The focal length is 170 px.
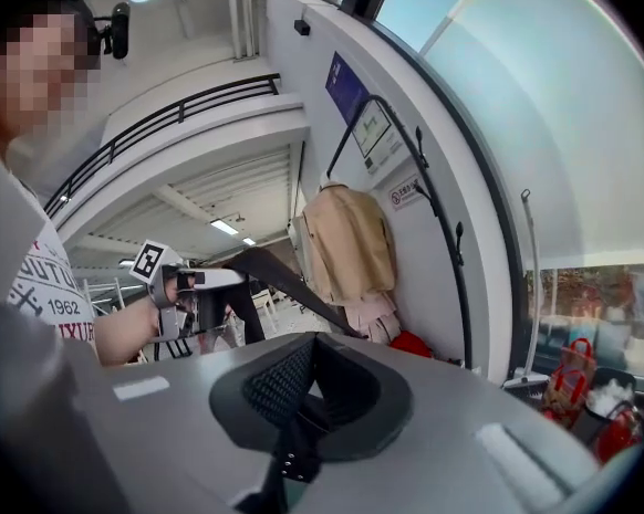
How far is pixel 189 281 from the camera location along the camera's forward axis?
0.210m

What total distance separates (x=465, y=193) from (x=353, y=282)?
0.709m

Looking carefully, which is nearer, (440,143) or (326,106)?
(440,143)

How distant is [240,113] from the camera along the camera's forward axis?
1308 mm

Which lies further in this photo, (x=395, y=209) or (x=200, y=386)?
(x=395, y=209)

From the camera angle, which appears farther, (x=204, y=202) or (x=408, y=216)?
(x=204, y=202)

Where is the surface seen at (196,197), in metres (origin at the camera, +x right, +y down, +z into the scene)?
(-2.198, -1.032, 2.401)

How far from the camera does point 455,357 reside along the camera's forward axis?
72.6cm

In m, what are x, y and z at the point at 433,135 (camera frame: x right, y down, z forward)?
(0.424, -0.459, 0.473)

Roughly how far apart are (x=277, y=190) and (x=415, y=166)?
3324 millimetres

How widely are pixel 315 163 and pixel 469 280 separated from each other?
1.861 metres

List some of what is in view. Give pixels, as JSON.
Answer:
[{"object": "studded black strap", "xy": [298, 434]}]

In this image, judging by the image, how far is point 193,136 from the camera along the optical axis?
128.3 cm

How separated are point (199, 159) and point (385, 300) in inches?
89.35

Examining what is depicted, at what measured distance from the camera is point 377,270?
3.300 ft

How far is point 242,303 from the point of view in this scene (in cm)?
24.9

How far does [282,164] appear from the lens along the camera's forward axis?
2.576 meters

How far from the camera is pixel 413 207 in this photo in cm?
77.0
